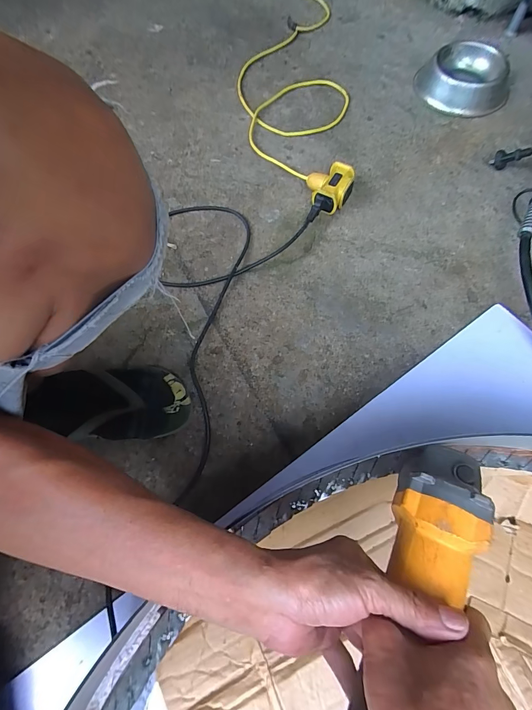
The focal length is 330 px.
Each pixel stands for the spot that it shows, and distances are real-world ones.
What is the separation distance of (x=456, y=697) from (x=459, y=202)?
0.703 meters

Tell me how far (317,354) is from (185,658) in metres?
0.405

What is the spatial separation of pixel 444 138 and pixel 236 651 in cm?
95.3

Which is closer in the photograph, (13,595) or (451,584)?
(451,584)

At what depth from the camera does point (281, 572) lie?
22.0 centimetres

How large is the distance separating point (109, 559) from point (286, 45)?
3.568ft

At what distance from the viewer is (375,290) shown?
0.553 m

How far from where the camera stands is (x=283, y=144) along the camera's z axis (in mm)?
683

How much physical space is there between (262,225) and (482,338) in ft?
1.383

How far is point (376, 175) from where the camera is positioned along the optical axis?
65.2 centimetres

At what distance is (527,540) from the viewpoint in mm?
391

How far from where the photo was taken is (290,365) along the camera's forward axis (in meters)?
0.506

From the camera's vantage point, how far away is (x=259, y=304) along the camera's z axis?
21.56 inches

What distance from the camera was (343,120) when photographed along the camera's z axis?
705 mm

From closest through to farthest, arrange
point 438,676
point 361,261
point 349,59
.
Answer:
point 438,676 → point 361,261 → point 349,59

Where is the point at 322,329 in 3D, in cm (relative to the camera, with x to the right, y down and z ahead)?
(9.2, -4.1, 52.7)

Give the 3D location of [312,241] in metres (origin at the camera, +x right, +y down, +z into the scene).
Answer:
(0.085, -0.206, 0.594)

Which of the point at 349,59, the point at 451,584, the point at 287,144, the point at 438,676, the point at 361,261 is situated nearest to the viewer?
the point at 438,676

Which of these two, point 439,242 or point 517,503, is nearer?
point 517,503

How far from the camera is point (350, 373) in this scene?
50.1 centimetres

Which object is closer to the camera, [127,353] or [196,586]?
[196,586]

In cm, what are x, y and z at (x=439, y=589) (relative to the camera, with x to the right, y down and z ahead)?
(12.4, 16.7, 23.3)

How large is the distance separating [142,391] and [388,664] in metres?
0.396
